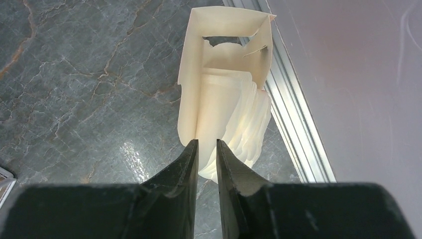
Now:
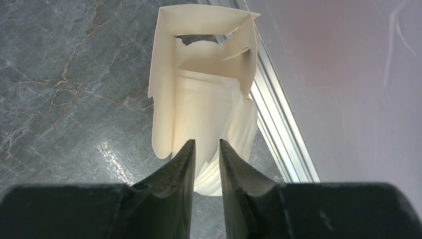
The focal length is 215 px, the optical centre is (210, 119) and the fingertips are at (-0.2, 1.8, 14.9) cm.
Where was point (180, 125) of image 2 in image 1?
[202, 117]
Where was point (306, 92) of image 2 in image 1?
[325, 95]
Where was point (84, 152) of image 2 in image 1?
[117, 138]
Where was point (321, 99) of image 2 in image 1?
[339, 101]
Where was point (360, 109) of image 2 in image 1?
[375, 109]
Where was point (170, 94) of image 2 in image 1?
[196, 89]
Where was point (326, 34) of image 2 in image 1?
[343, 36]
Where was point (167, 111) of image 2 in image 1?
[192, 104]
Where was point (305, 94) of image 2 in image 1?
[324, 97]
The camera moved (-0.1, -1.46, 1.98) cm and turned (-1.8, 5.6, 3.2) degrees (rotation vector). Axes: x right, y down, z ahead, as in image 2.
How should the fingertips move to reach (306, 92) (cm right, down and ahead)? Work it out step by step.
In image 1: (325, 95)
Lens distortion: small
Without the rotation = (325, 95) rotated by (1.8, -5.6, -3.2) degrees = (298, 84)
Disparity in x = 298 − 306 = -8 px, too small to triangulate
Estimated depth ≈ 25.1 cm
Right of the camera = (x − centre x) × depth ÷ focal length = (306 − 210) × 25.1 ÷ 215 = 11.2 cm
Down from the camera = (y − centre y) × depth ÷ focal length = (92 − 119) × 25.1 ÷ 215 = -3.2 cm
Offset = (right, down, depth) − fingertips = (11.2, -3.2, 25.1) − (-0.2, 1.8, 14.9) = (11.4, -5.0, 10.2) cm
Would closing now pinch that exact spot? no
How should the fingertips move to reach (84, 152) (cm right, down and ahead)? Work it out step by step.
In image 1: (117, 138)
Lens distortion: small
Without the rotation = (117, 138) rotated by (1.8, -5.6, -3.2) degrees = (92, 138)
Disparity in y = 138 − 152 = -14 px
Pixels from centre = 138 − 119 = 19 px
Depth = (focal length × move down − pixels from centre × move ahead) ÷ disparity = (215 × (-1.46) − 19 × 1.98) ÷ (-14) = (-313.9 − 37.62) ÷ (-14) = -351.52 ÷ (-14) = 25.1 cm
Right of the camera = (x − centre x) × depth ÷ focal length = (84 − 210) × 25.1 ÷ 215 = -14.7 cm
Down from the camera = (y − centre y) × depth ÷ focal length = (152 − 119) × 25.1 ÷ 215 = 3.9 cm
Offset = (right, down, depth) − fingertips = (-14.7, 3.9, 25.1) − (-0.2, 1.8, 14.9) = (-14.5, 2.1, 10.2) cm
Would closing now pinch that exact spot? no
